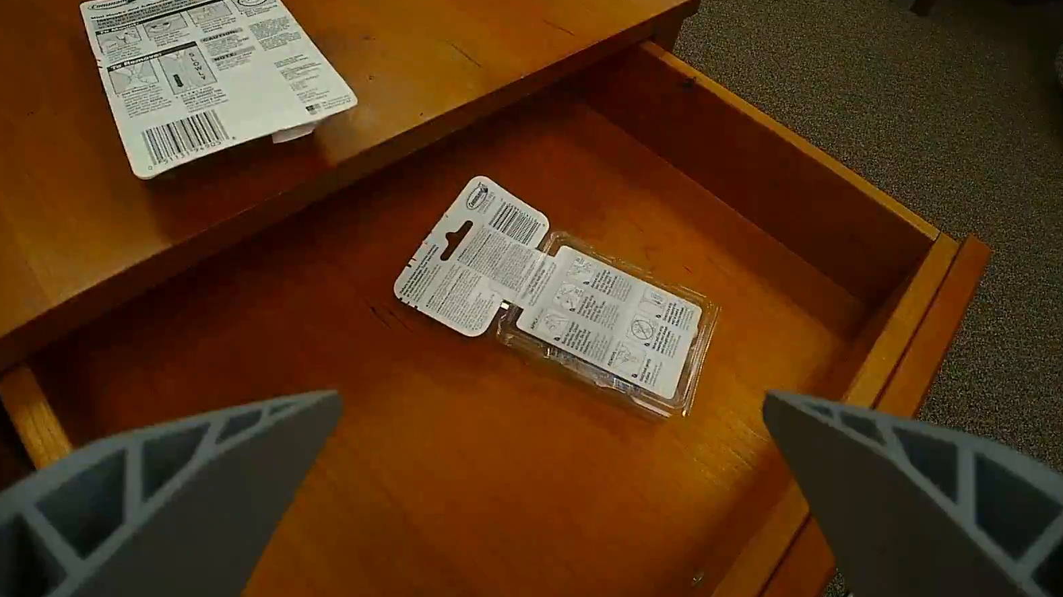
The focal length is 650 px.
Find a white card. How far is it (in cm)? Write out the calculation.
Pixel: (477, 261)
Edges: (432, 230), (533, 298)
Size in pixels = √((533 − 432)² + (298 − 230)²) = 122 px
Actual size ≈ 7.1 cm
Depth = focal length × actual size ÷ size in pixels = 650 × 7.1 ÷ 122 = 37.8 cm
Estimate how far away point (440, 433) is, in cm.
33.4
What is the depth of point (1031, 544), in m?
0.063
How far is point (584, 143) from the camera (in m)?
0.514
